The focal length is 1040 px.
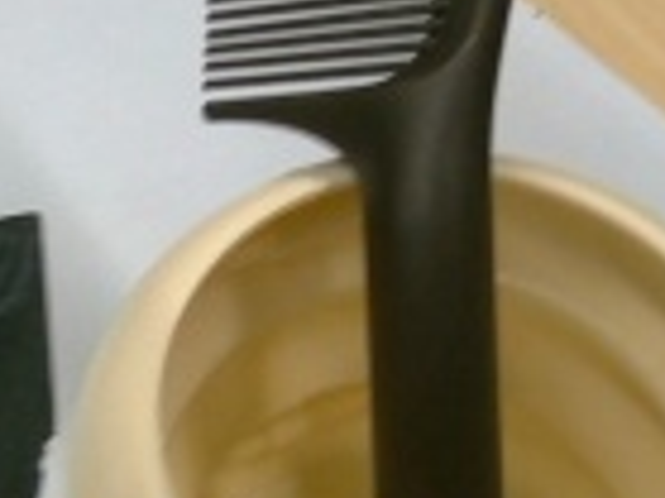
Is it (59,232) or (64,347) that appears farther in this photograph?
(59,232)

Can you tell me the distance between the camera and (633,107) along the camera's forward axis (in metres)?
0.317

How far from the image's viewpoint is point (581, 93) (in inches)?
12.60

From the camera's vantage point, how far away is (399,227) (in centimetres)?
14.2

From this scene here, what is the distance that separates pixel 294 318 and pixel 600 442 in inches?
2.23

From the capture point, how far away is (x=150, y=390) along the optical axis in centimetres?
13.4

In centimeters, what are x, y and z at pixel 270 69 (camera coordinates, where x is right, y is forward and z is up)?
(-0.9, 15.0, 2.6)

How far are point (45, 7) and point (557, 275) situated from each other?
22.9 centimetres

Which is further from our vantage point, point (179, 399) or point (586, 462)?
point (586, 462)

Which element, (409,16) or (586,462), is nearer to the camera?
(409,16)

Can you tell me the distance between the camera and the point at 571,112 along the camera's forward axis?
1.032ft

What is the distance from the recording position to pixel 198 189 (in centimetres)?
28.7

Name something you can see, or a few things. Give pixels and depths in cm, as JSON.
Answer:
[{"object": "comb", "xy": [428, 126], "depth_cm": 13.5}]

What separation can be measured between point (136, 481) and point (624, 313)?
7.9 cm

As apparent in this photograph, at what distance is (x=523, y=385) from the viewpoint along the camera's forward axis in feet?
0.614

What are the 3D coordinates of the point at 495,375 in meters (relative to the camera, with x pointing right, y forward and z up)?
(0.021, 0.138, -0.017)

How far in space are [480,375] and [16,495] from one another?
0.223ft

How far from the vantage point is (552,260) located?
0.539 feet
